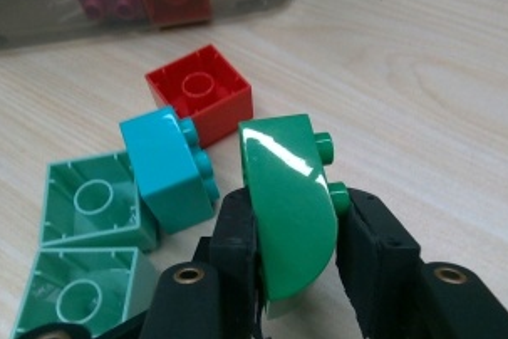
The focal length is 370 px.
If the camera image were flipped horizontally, on which side of the green curved brick at (290, 212) would the red brick at (200, 86) appear, left or right?
Right
In a top-to-bottom list of what's in the photo, would the turquoise brick at (166, 168) be placed after the light green double brick at (88, 244)?
No
Name the side of the light green double brick at (88, 244) where the green curved brick at (290, 212) isn't, right or left.
Left
If the gripper were directly over the red brick at (200, 86) but should be over the light green double brick at (88, 244), which way should it shift to correct the error, left or right?
Left
